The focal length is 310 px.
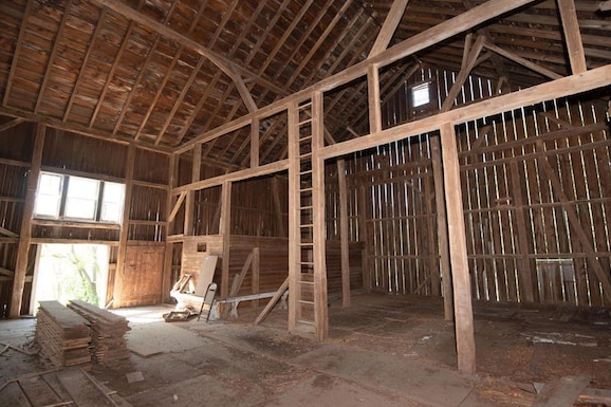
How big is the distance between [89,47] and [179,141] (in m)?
4.04

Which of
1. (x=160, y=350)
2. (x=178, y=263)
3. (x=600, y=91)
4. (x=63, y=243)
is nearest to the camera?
(x=160, y=350)

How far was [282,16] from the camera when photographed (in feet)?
28.9

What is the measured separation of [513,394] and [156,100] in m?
11.5

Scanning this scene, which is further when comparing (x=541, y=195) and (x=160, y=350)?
(x=541, y=195)

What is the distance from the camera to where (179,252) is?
12.1 metres

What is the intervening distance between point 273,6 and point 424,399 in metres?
9.48

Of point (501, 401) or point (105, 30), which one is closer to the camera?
point (501, 401)

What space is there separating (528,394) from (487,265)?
7.84m

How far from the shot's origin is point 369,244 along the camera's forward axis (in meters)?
13.7

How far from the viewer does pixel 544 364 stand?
4.61 metres

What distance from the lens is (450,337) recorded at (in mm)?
6123

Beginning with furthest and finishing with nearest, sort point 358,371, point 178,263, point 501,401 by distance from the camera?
point 178,263
point 358,371
point 501,401

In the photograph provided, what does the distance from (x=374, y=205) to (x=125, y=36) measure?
1067 cm

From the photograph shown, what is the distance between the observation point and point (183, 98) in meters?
10.4

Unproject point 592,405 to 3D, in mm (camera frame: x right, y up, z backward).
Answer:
(3279, -2307, -3337)

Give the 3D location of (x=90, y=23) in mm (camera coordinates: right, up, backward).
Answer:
(-5482, 4584, -8070)

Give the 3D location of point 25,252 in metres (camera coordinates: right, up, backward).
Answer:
(-7.85, -1.38, -8.85)

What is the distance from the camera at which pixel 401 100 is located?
44.9ft

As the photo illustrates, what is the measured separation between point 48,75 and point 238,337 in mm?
8782

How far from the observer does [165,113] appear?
35.8 ft

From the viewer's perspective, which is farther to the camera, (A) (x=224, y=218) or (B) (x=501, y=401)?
(A) (x=224, y=218)

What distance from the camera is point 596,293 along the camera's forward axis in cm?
860
